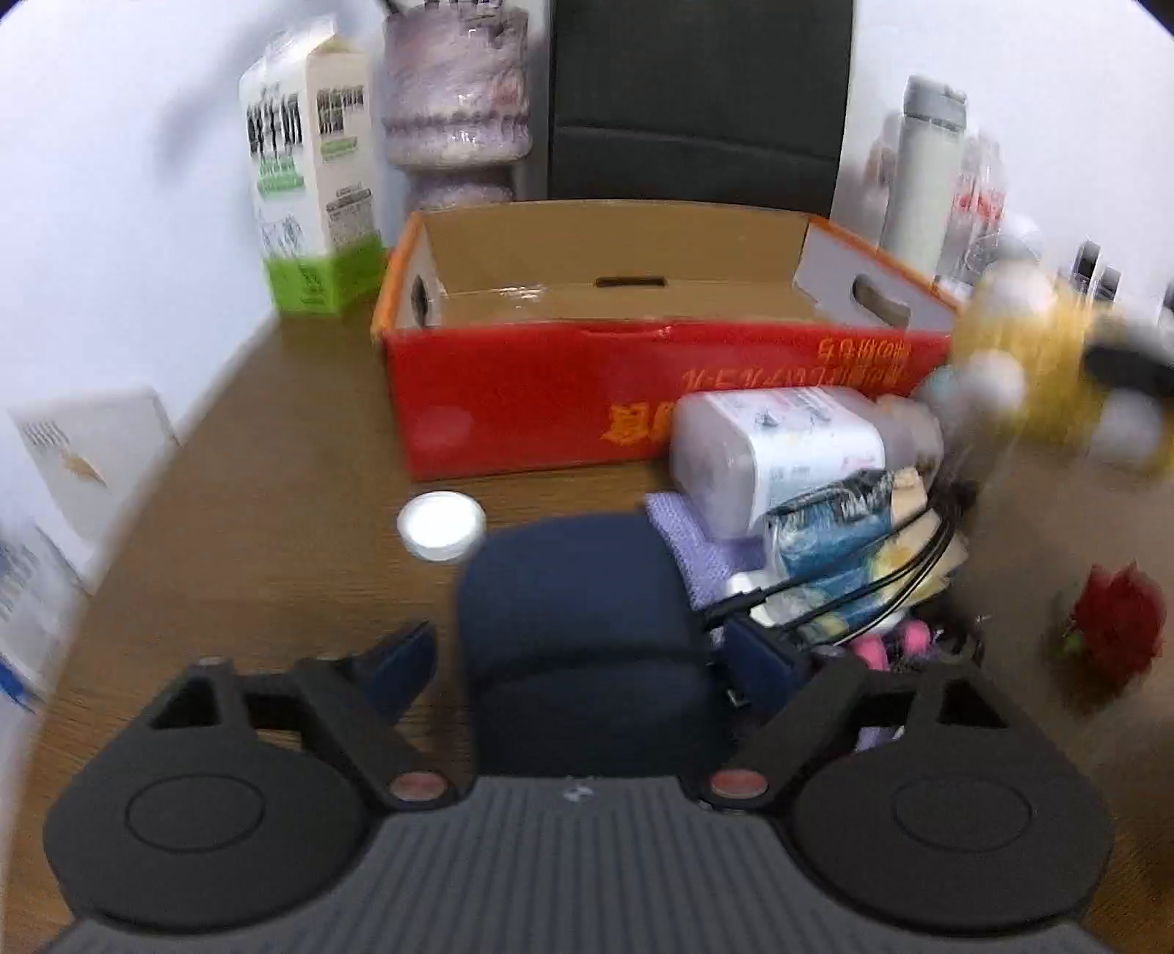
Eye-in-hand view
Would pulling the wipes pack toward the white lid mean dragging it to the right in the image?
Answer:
No
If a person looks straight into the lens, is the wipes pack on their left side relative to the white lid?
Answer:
Yes
